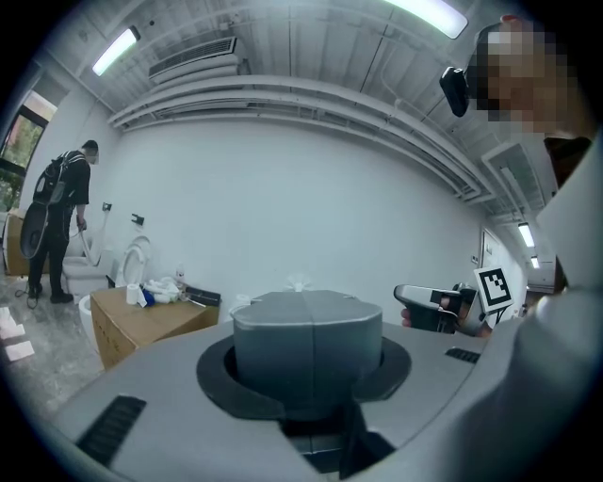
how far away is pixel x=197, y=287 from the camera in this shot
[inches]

43.1 in.

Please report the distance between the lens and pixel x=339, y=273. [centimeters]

117.8 cm.

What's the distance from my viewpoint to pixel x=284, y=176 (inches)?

48.9 in.

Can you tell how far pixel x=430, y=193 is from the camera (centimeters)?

131.2 cm.

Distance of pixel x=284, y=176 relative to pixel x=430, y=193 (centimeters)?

169.8 cm.

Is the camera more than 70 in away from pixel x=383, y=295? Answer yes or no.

No.

